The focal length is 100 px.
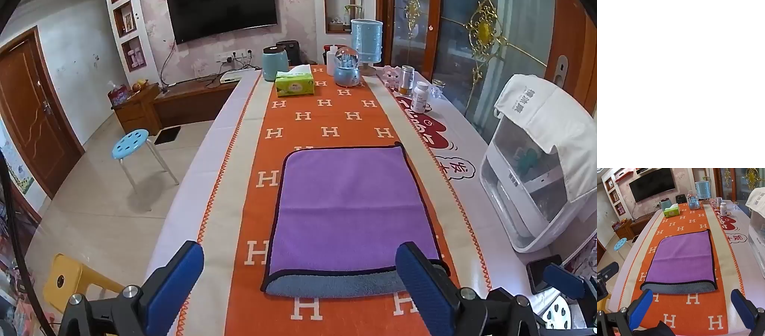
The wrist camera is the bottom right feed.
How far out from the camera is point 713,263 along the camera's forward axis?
36.7 centimetres

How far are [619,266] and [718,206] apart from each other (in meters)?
2.138

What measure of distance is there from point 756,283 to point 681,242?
15.78 inches

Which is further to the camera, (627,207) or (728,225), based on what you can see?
(627,207)

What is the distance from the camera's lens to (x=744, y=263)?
327 mm

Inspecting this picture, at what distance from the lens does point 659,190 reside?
1.946 metres

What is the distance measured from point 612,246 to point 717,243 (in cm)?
343.1

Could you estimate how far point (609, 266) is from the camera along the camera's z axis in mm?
118

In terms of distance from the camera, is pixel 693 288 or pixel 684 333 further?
pixel 693 288

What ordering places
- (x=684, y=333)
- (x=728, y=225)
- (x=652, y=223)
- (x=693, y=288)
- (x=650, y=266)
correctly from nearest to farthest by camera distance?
(x=684, y=333) → (x=693, y=288) → (x=650, y=266) → (x=728, y=225) → (x=652, y=223)

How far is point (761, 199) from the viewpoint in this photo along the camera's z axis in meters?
0.191

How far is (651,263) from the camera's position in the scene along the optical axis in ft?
1.510

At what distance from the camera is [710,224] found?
580 mm

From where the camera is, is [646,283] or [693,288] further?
[646,283]

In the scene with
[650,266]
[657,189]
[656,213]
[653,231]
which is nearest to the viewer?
[650,266]

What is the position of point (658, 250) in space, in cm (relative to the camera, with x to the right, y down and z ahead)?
(-12.5, -1.1, 51.5)

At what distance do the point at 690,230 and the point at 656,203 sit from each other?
7.067ft

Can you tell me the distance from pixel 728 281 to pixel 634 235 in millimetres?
2768

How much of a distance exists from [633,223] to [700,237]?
2440 millimetres

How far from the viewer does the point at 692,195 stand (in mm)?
743

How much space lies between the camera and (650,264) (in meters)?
0.454

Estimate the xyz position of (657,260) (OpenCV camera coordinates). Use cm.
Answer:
(-11.9, 3.9, 46.1)

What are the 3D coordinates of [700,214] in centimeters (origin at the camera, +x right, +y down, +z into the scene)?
(15.1, -30.9, 72.3)
